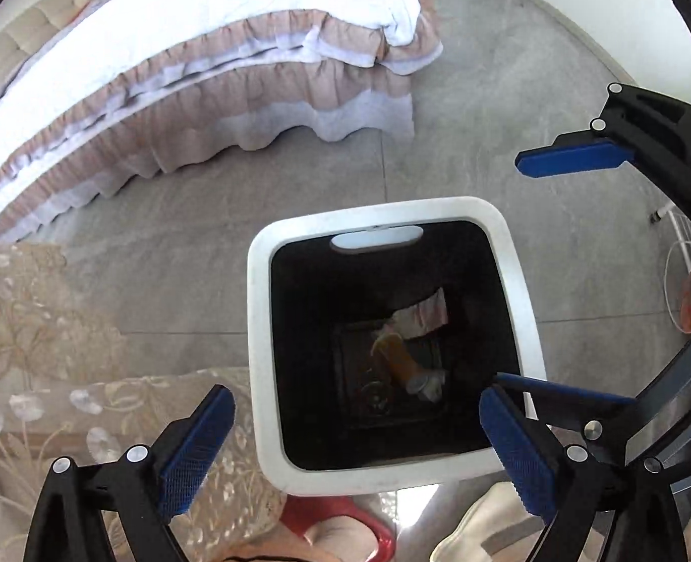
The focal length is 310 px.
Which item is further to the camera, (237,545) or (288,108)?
(288,108)

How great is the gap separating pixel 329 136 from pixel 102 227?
679 mm

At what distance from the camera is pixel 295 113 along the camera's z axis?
1.832 feet

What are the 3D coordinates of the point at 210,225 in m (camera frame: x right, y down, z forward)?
(-0.285, -0.120, 0.606)

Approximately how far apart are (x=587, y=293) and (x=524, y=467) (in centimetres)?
56.9

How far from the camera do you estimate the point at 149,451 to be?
0.066 metres

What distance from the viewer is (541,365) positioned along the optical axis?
0.173 metres

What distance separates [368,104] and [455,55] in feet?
1.775

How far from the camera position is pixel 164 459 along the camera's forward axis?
0.208 ft

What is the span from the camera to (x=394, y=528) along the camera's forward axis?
0.361 m

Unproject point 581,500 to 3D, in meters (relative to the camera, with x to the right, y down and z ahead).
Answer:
(0.051, 0.046, 0.039)

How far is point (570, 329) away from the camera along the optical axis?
0.441 metres

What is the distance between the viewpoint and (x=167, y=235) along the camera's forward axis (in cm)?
61.8

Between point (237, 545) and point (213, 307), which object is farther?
point (213, 307)

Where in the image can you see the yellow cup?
(396, 357)

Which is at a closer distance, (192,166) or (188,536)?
(188,536)

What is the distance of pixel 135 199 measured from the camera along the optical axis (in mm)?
684

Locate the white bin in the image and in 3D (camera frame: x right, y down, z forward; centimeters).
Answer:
(263, 321), at (-5.8, 2.8, 21.3)

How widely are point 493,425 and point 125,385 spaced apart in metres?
0.229
